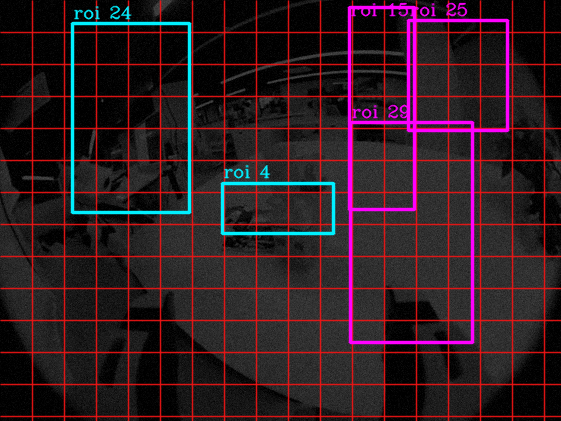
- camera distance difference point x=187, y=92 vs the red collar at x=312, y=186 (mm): 3569
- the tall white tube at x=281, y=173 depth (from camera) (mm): 279
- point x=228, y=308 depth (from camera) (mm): 242
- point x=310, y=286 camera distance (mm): 257
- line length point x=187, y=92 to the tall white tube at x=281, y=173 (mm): 5350
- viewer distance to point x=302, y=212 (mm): 244
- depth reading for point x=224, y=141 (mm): 3291
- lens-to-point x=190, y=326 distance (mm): 214
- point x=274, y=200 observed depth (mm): 260
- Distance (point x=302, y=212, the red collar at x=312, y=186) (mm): 44
